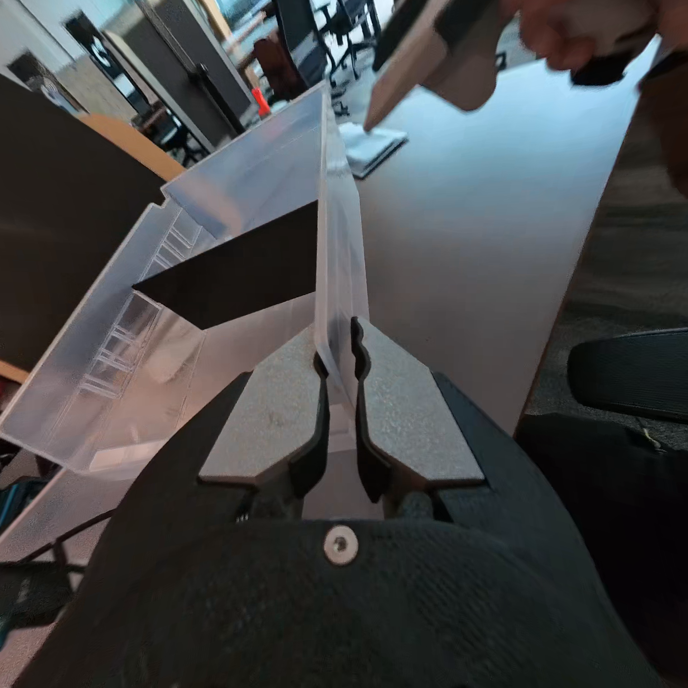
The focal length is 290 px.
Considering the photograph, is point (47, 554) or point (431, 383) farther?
point (47, 554)

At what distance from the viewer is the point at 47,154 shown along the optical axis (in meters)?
0.356

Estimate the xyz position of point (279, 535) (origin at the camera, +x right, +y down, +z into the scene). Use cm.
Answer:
(-1.1, 3.4, 5.1)

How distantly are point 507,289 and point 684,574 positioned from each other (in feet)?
0.909

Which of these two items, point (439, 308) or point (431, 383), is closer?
point (431, 383)

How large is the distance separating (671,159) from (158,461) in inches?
13.29

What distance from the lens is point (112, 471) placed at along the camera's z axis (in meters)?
0.187

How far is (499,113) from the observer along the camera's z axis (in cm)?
43.2

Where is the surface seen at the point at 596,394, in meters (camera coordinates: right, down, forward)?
(0.234, 0.047, 0.267)

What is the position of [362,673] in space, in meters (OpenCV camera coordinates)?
(0.002, 0.043, 0.038)

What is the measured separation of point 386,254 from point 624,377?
279 millimetres

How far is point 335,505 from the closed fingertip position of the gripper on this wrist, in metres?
0.185

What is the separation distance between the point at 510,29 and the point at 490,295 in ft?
9.908

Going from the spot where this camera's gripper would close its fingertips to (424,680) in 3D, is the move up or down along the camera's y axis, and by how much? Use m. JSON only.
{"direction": "down", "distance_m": 0.058}

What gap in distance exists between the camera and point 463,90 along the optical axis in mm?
172

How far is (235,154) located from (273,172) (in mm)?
39

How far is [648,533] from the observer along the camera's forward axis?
0.860ft

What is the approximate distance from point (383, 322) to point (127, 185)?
0.382 m

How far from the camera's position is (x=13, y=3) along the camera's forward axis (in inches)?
161.11

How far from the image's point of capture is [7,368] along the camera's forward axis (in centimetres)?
32.1

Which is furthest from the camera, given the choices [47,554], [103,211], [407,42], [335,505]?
[103,211]

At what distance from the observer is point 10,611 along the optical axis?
0.765 ft

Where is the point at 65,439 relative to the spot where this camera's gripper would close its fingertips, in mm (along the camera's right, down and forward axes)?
(-179, 76, 34)

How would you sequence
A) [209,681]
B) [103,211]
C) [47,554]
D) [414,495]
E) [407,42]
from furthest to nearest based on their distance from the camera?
1. [103,211]
2. [47,554]
3. [407,42]
4. [414,495]
5. [209,681]

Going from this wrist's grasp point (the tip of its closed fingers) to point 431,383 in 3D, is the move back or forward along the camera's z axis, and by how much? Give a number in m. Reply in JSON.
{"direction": "back", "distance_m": 0.062}

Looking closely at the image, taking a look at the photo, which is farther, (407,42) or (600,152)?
(600,152)

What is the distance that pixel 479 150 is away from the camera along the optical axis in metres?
0.409
